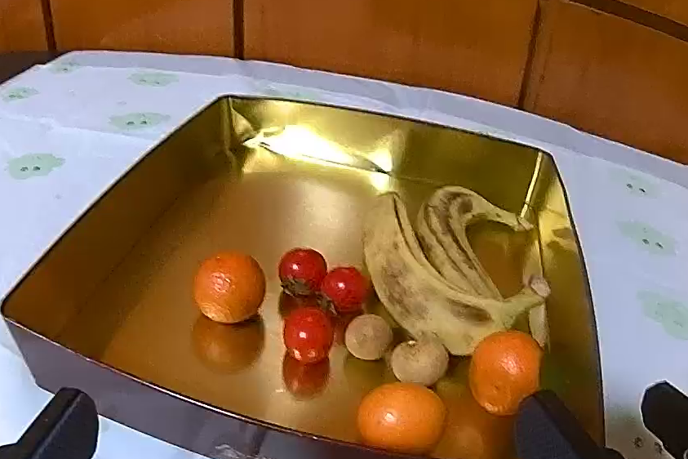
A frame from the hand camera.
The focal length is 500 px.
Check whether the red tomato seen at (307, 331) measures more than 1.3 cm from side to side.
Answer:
Yes.
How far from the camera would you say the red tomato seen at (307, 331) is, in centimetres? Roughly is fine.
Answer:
25 cm.
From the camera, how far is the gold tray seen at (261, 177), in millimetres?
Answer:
400 mm.
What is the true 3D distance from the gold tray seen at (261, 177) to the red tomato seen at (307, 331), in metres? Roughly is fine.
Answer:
0.18 m.
